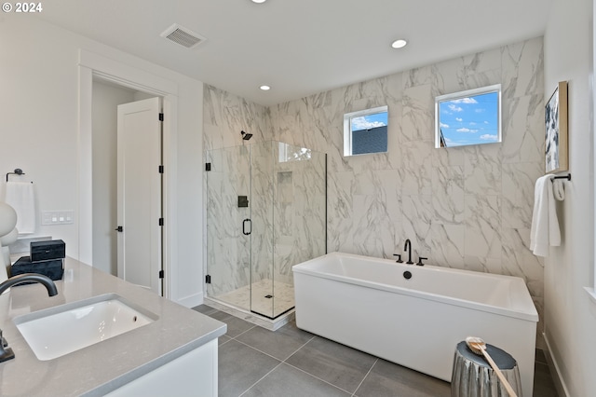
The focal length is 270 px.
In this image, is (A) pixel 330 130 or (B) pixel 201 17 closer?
(B) pixel 201 17

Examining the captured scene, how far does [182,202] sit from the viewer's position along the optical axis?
332 cm

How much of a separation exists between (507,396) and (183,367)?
1.72 m

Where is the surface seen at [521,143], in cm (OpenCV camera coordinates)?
(210, -51, 253)

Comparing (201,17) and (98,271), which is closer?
(98,271)

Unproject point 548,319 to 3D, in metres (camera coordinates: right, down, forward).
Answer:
(2.16, 1.04, 2.33)

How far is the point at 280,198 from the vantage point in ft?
11.5

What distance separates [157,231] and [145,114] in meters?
1.43

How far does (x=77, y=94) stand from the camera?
8.03ft

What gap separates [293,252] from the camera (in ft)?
12.0

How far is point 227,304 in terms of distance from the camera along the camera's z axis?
3.41 metres

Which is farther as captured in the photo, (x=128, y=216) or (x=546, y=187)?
(x=128, y=216)

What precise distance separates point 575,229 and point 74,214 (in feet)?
12.3

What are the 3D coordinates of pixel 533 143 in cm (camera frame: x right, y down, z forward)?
(216, -50, 248)

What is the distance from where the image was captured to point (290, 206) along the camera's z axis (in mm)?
3641

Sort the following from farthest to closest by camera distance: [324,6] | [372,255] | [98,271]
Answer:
[372,255] > [324,6] > [98,271]

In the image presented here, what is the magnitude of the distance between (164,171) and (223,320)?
73.5 inches

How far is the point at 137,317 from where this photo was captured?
115cm

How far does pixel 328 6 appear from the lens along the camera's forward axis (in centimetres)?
206

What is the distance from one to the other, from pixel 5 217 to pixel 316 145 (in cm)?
318

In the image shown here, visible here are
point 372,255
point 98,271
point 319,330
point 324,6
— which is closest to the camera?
point 98,271

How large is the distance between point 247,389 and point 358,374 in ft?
2.86

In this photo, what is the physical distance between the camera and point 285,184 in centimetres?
356
